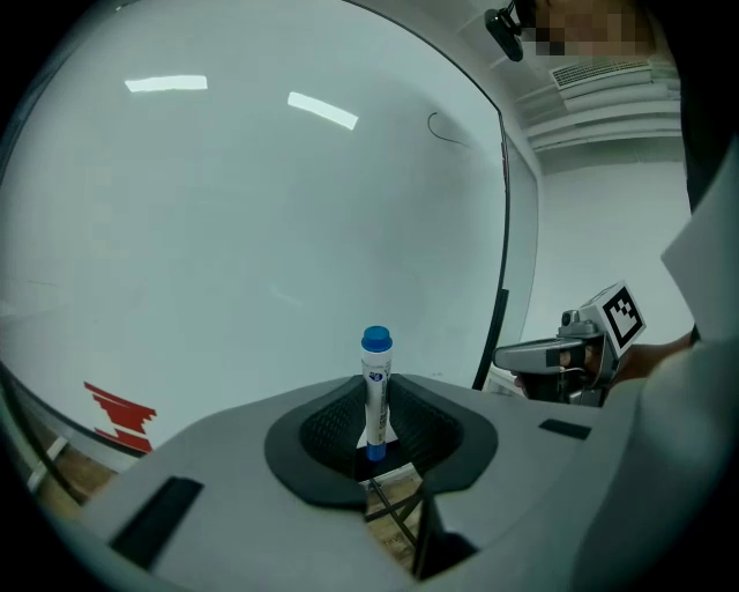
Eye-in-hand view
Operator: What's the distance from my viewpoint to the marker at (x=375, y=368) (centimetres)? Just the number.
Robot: 10.2
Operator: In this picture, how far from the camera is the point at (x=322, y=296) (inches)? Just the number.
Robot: 7.0
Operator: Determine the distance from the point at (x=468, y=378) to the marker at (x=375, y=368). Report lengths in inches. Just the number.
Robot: 14.3
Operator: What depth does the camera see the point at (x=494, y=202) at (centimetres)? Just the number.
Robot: 31.3
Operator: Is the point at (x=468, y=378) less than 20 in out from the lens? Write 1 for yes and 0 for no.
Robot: 1
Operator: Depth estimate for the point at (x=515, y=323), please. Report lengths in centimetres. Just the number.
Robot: 117.2
